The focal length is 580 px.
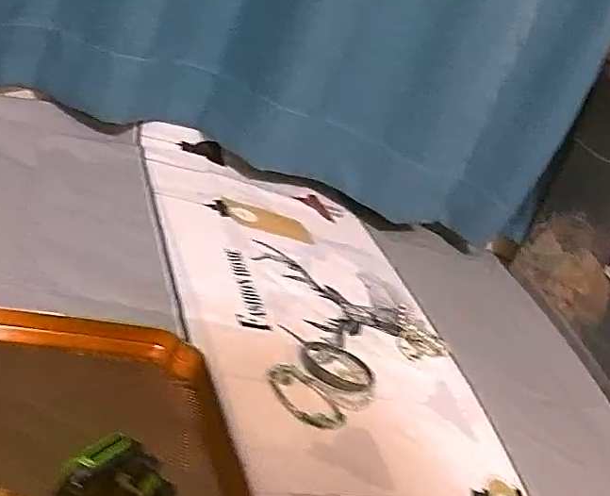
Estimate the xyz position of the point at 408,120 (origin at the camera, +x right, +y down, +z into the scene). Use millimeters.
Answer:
(147, -179, 784)

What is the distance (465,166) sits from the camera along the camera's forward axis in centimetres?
85.0

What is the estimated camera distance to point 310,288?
1.941 feet

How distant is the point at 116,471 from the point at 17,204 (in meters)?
0.320

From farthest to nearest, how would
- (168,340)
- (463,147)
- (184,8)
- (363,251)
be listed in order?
1. (463,147)
2. (363,251)
3. (184,8)
4. (168,340)

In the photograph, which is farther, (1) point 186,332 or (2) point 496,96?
(2) point 496,96

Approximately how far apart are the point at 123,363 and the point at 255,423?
100 millimetres

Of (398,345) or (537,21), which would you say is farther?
(537,21)

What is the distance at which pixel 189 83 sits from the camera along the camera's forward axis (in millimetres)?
750

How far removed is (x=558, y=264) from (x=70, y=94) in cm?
79.4

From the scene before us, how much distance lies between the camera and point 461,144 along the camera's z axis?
81.7 centimetres

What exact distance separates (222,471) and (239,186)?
47.2 cm

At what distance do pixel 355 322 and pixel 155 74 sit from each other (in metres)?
0.393

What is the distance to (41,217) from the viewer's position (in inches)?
18.99

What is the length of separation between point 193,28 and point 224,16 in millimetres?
45

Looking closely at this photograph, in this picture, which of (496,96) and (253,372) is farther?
(496,96)

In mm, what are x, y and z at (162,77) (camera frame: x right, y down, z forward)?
(-166, -224, 714)

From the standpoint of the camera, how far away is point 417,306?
27.05 inches

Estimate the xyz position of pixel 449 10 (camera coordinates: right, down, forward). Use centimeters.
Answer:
(20.6, -32.2, 71.9)

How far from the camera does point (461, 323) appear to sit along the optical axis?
0.718m

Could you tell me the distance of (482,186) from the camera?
910mm

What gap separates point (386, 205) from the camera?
0.828 metres

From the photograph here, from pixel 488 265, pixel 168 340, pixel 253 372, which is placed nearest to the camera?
pixel 168 340
